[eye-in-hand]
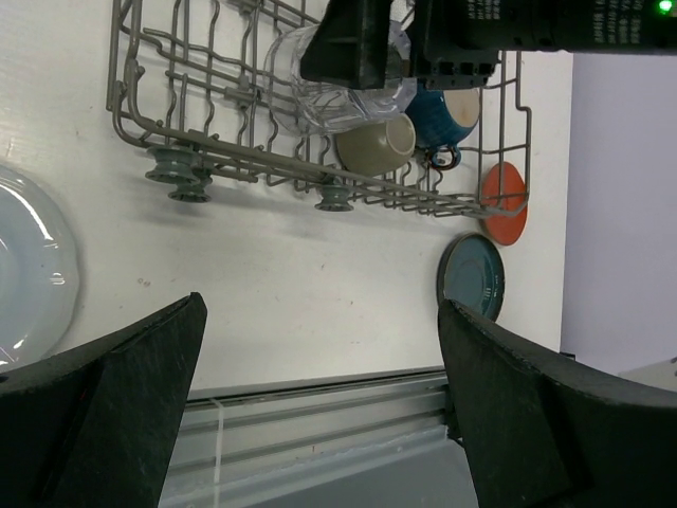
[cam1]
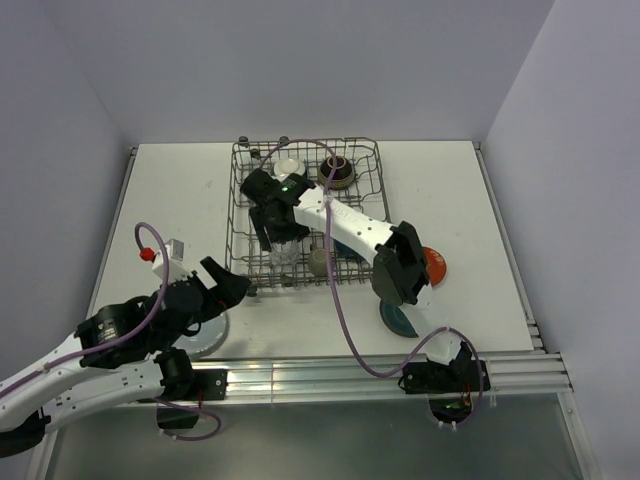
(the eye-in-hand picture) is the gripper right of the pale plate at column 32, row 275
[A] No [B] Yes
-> [B]
